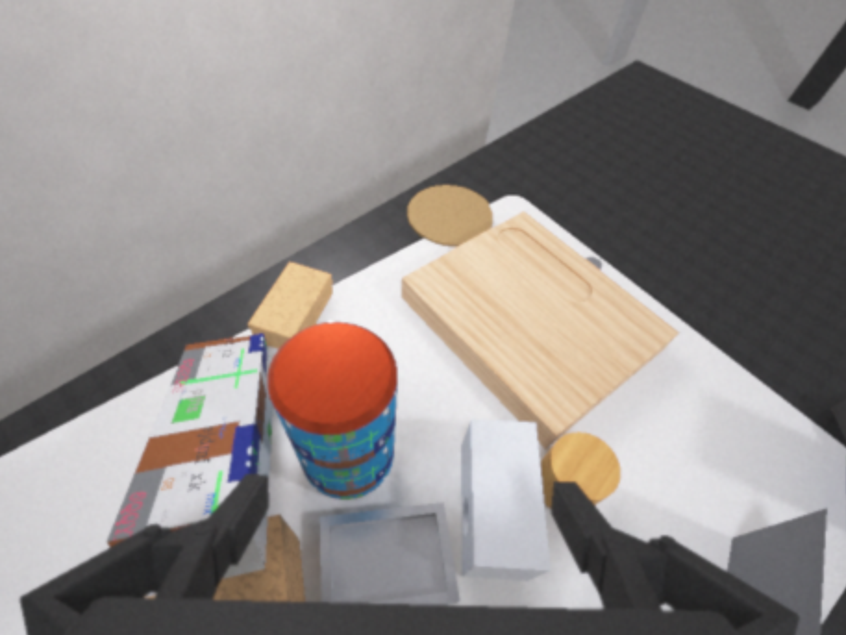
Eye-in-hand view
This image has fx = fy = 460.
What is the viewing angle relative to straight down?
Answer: about 37°
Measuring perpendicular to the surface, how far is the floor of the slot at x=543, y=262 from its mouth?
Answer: about 0.3 cm
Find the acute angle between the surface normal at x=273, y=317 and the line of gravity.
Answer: about 0°
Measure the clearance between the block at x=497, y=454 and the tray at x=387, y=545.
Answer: about 0.6 cm
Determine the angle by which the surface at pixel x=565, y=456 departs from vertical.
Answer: about 90°
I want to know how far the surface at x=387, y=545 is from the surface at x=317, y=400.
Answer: about 12.9 cm
